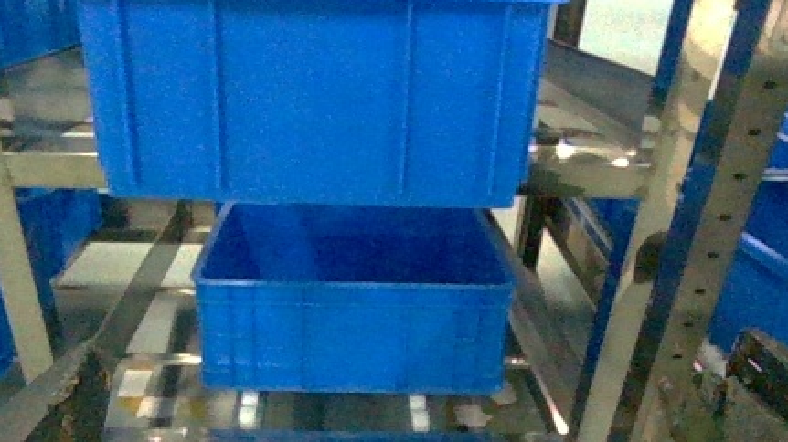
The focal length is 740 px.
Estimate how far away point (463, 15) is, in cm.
50.4
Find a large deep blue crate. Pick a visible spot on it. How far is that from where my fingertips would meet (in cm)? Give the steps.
Where the fingertips would meet: pixel (420, 368), depth ≈ 10.0 cm
Large deep blue crate: pixel (362, 75), depth ≈ 52.2 cm
Ahead = object depth − fingertip depth = 52.2 − 10.0 = 42.2 cm
Right of the fingertips ≈ -0.4 cm
Down from the fingertips ≈ -11.1 cm
Straight-line distance = √(ahead² + right² + down²) = √(42.2² + (-0.4)² + (-11.1)²) = 43.6 cm
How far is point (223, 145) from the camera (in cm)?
54.7
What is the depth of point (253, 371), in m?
0.999
